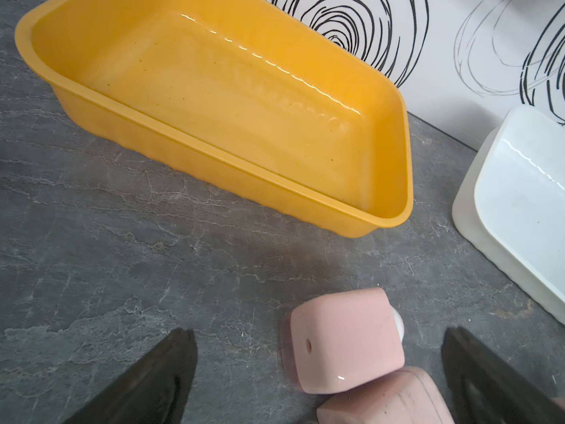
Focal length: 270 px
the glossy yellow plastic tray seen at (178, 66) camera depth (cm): 32
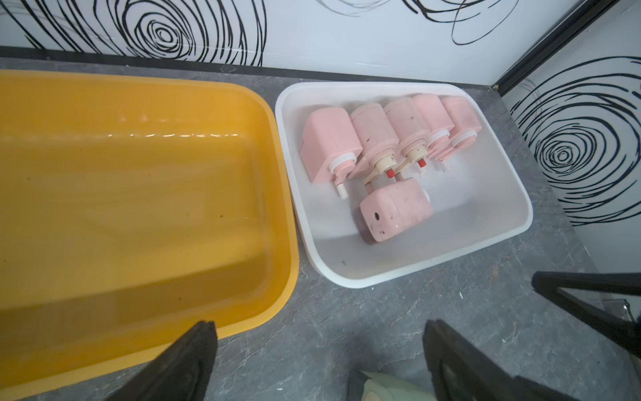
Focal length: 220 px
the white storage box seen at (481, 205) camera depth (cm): 39
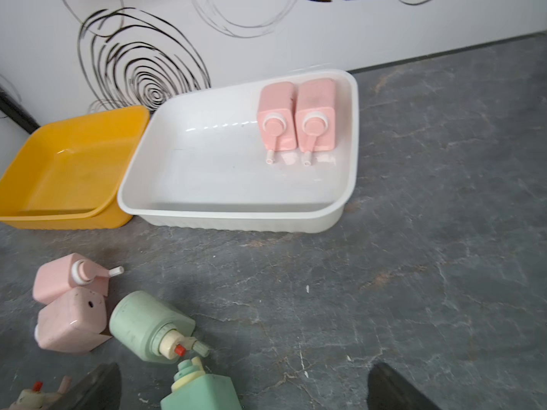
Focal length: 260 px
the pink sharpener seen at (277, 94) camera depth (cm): 39
